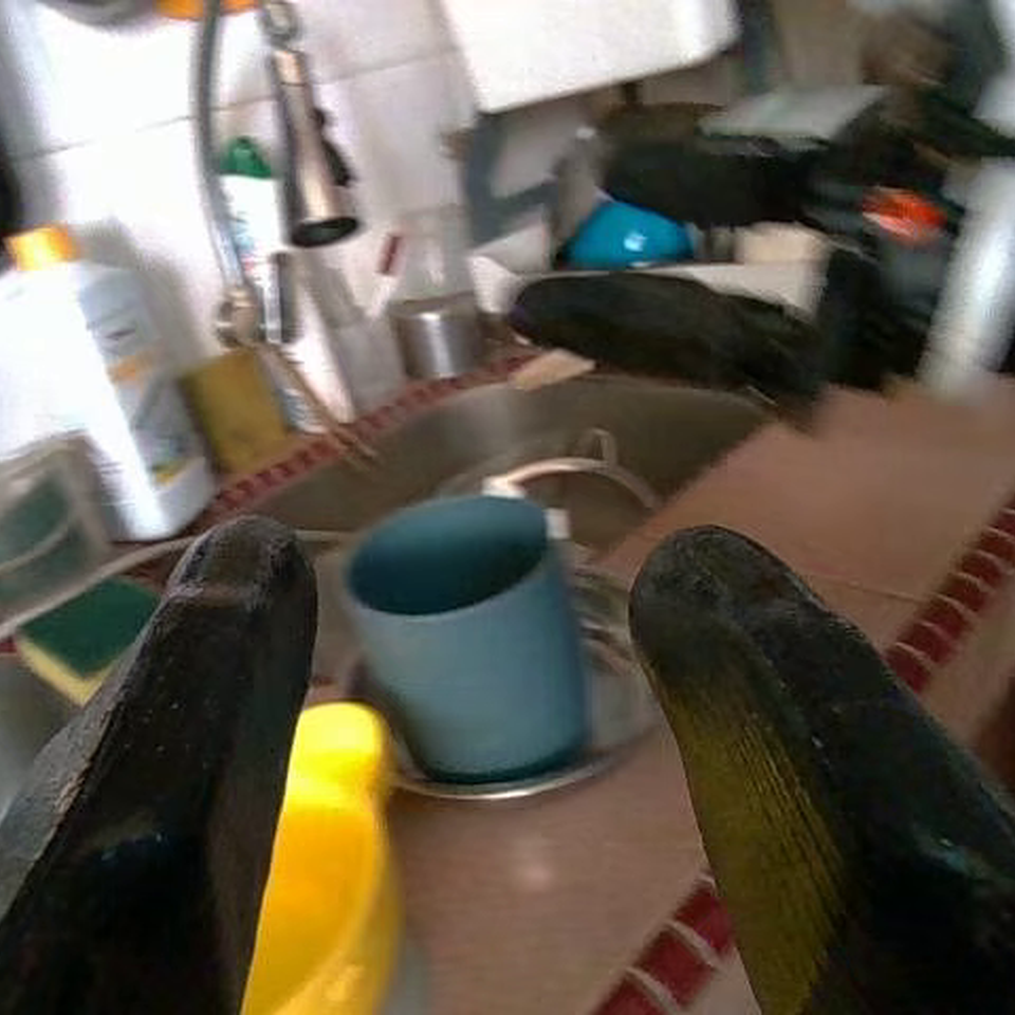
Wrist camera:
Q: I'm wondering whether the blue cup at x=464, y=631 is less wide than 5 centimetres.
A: No
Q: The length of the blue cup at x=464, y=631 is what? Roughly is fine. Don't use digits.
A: Eleven centimetres
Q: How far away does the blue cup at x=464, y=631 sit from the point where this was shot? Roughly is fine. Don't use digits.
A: Twenty-eight centimetres
